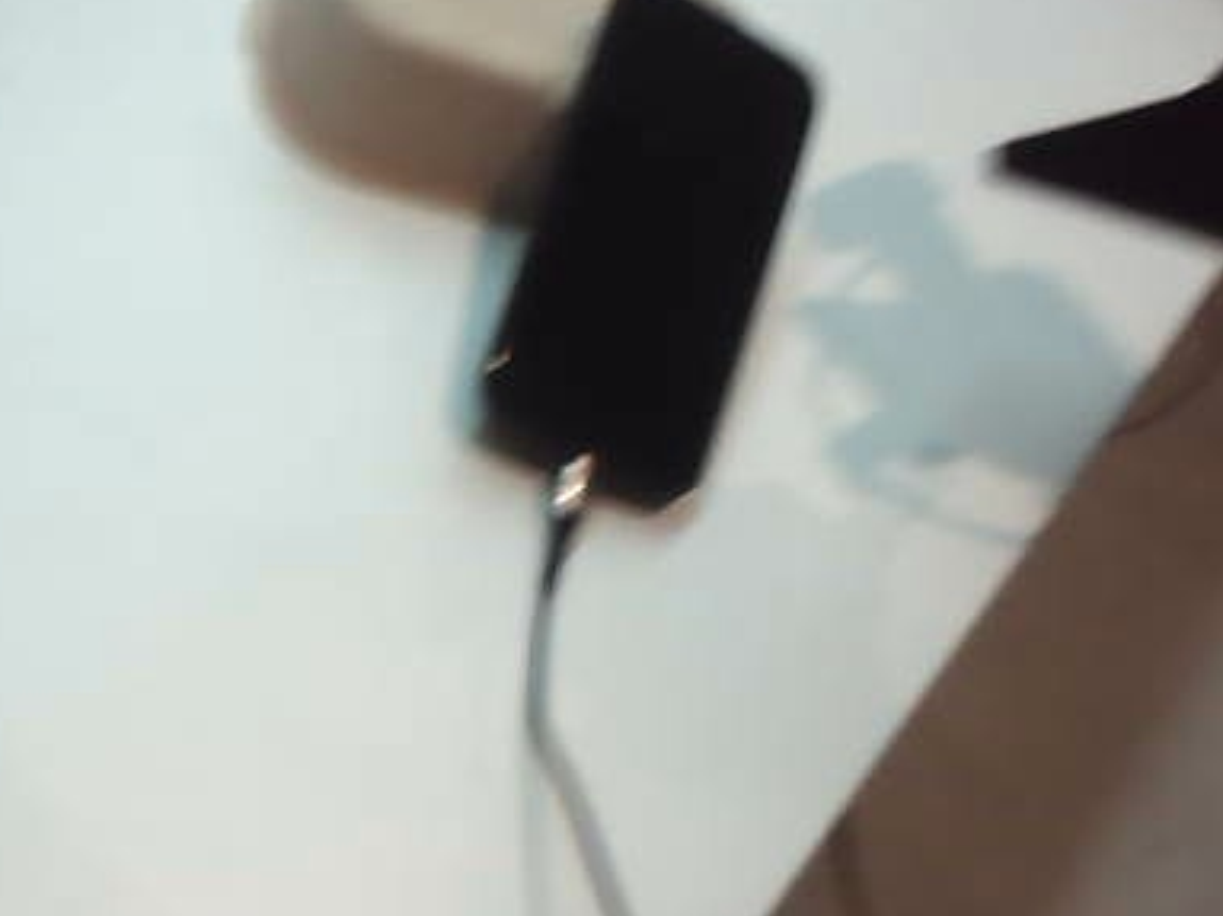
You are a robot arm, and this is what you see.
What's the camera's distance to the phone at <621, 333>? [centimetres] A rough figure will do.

46 cm

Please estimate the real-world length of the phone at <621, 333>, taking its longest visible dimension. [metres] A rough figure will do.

0.15 m

